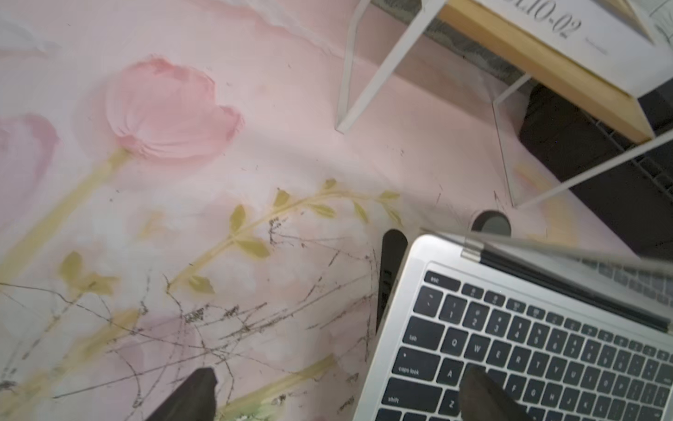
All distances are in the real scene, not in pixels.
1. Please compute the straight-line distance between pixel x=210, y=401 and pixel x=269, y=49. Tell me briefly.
About 36.3 cm apart.
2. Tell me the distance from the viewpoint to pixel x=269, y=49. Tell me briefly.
36.9 cm, roughly.
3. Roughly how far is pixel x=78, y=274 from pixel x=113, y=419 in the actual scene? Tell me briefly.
Around 8.9 cm, point to point.
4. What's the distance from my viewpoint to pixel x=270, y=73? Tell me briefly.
I'd say 35.5 cm.
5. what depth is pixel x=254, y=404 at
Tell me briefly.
22.2 cm or so.
